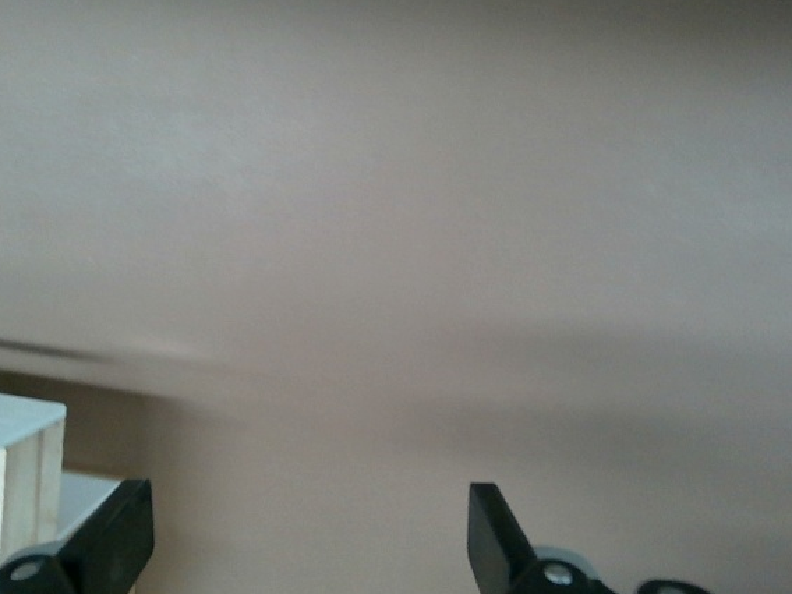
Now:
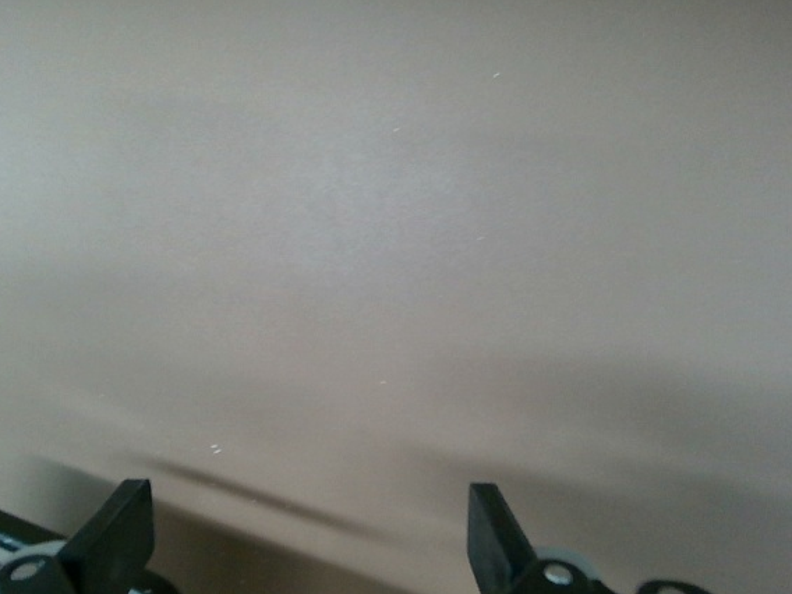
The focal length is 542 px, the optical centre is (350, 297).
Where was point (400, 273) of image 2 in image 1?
[92, 191]
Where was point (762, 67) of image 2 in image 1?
[272, 58]
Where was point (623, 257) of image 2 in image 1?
[215, 171]
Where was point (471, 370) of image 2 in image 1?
[140, 247]
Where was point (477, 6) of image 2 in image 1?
[119, 17]
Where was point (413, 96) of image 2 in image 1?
[87, 76]
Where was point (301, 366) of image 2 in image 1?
[38, 257]
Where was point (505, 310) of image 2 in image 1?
[155, 208]
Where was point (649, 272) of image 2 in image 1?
[229, 179]
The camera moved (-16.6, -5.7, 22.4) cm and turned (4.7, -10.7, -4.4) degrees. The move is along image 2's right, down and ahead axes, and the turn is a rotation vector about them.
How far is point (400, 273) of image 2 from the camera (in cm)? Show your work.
Same point in image 1: (92, 191)
Lens distortion: small
Without the rotation = (92, 191) rotated by (-4.7, 10.7, 4.4) degrees = (216, 228)
Shift in x = 216 − 400 = -184 px
Pixels from centre = 216 − 350 = -134 px
Depth = (focal length × move right − pixels from centre × move ahead) / shift = (542 × (-16.6) − (-134) × 22.4) / (-184) = (-8997.2 − (-3001.6)) / (-184) = -5995.6 / (-184) = 32.6 cm
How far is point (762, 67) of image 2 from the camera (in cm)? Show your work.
Same point in image 1: (272, 58)
Lens distortion: small
Without the rotation = (272, 58) rotated by (-4.7, 10.7, 4.4) degrees = (391, 109)
Shift in x = 391 − 762 = -371 px
Pixels from centre = 391 − 350 = 41 px
Depth = (focal length × move right − pixels from centre × move ahead) / shift = (542 × (-16.6) − 41 × 22.4) / (-371) = (-8997.2 − 918.4) / (-371) = -9915.6 / (-371) = 26.7 cm
